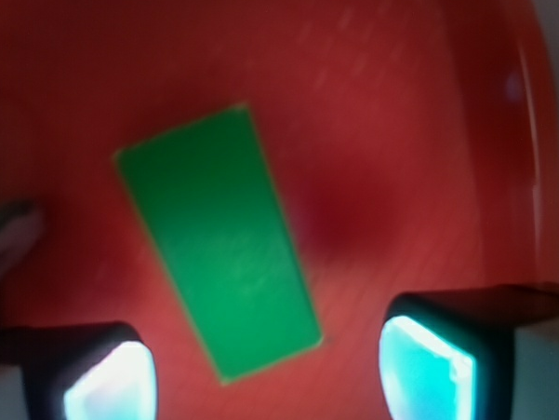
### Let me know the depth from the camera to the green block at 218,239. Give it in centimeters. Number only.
8.1

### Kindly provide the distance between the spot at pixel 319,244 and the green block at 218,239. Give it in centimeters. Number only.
3.2

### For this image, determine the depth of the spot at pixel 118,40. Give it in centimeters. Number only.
7.5

